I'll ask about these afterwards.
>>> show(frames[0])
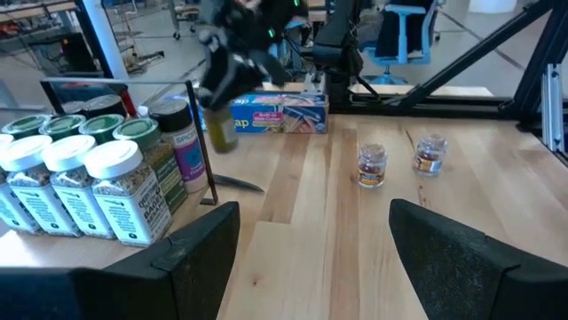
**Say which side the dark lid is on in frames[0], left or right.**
Left.

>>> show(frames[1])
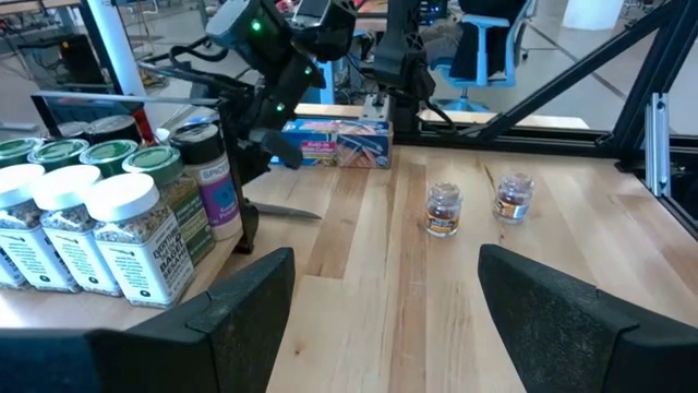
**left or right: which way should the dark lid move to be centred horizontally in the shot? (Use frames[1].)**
Right.

